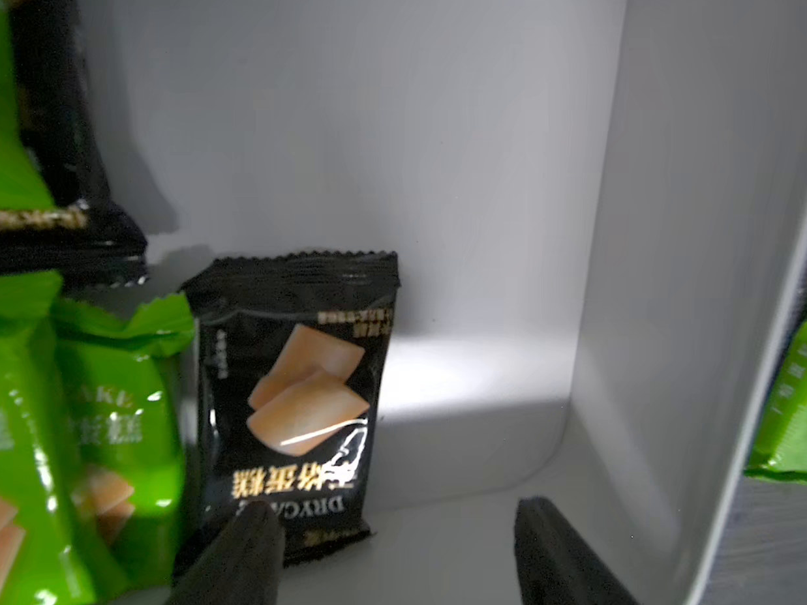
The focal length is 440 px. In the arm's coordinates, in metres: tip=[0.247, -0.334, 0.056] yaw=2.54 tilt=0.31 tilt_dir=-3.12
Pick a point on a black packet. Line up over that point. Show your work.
Black packet: at (295, 403)
Going straight down, the gripper lands at: (364, 469)
Gap right in the image ≈ -0.016 m
Gap up in the image ≈ 0.021 m
Image right, in the arm's axes = (cos(yaw), sin(yaw)) = (cos(2.54), sin(2.54)) = (-0.824, 0.566)
Image up, in the arm's axes = (-sin(yaw), cos(yaw)) = (-0.566, -0.824)
Move = gap right * image right + gap up * image up = -0.016 * (-0.824, 0.566) + 0.021 * (-0.566, -0.824) = (0.001, -0.026) m
Target = tip + move = (0.247, -0.334) + (0.001, -0.026) = (0.248, -0.360) m
Length of the move = sqrt(0.001^2 + (-0.026)^2) = 0.026 m
Lined up before moving (within 0.02 m)? 0.026 >= 0.02, so no
